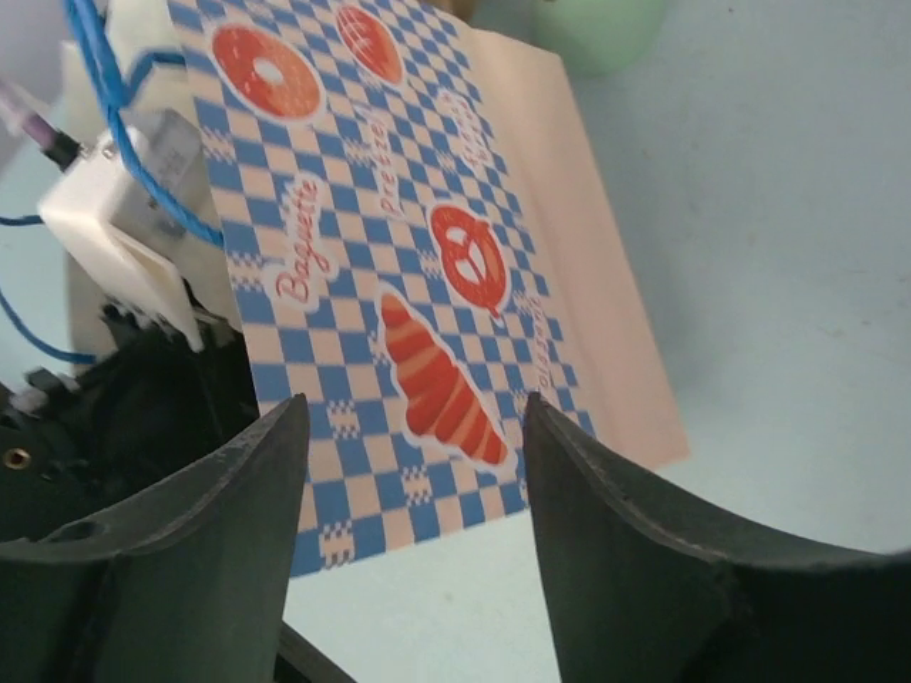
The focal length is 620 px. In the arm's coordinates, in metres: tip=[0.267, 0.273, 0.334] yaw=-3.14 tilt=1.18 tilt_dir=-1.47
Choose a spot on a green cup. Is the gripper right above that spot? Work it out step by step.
Green cup: pixel (598, 32)
Where the gripper would land: (512, 481)
Error right in the image ≈ 0.083 m
Error up in the image ≈ 0.333 m
Image right, in the arm's axes = (cos(yaw), sin(yaw)) = (cos(-3.14), sin(-3.14)) = (-1.000, -0.002)
Image up, in the arm's axes = (-sin(yaw), cos(yaw)) = (0.002, -1.000)
Move = error right × image right + error up × image up = 0.083 × (-1.000, -0.002) + 0.333 × (0.002, -1.000) = (-0.082, -0.333) m
Target = tip + move = (0.267, 0.273) + (-0.082, -0.333) = (0.185, -0.060) m
Distance to move = √((-0.082)² + (-0.333)²) = 0.343 m
Lined up (within 0.02 m)? 0.343 ≥ 0.02, so no
